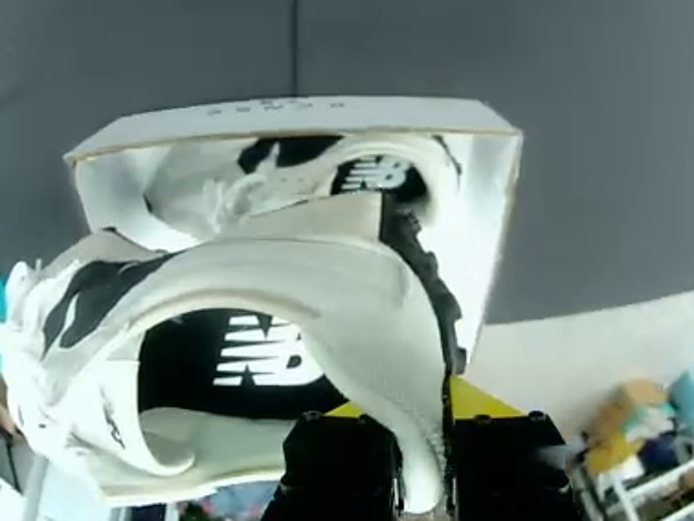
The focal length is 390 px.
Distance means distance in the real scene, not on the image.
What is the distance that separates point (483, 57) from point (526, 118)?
0.258 ft

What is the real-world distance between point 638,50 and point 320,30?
1.095 feet

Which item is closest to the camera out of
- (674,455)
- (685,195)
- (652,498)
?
(685,195)

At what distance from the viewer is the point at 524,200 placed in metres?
0.396

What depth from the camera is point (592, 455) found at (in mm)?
2134

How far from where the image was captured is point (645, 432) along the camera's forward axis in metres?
1.764

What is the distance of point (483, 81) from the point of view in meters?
0.321

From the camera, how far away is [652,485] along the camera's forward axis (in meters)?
1.832

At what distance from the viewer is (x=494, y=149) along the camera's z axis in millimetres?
294

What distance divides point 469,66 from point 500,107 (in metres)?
0.053

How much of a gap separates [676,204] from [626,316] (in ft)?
5.572

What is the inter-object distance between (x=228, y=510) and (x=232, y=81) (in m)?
2.426

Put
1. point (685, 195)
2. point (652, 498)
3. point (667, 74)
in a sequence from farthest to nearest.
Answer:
point (652, 498) → point (685, 195) → point (667, 74)

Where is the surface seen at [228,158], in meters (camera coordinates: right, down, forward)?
(-0.096, -0.078, 0.290)

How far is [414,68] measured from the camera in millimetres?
318

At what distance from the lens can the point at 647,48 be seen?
27.8 cm

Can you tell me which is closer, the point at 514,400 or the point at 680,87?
the point at 680,87

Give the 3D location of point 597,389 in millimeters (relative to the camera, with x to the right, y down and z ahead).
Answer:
(1604, 905, 2078)

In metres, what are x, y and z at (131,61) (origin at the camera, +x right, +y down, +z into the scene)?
(-0.226, -0.186, 0.306)

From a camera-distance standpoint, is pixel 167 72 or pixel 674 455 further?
pixel 674 455

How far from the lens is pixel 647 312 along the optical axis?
1.674 metres

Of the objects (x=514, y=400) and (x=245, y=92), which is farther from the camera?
(x=514, y=400)

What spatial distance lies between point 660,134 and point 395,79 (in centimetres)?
33.2
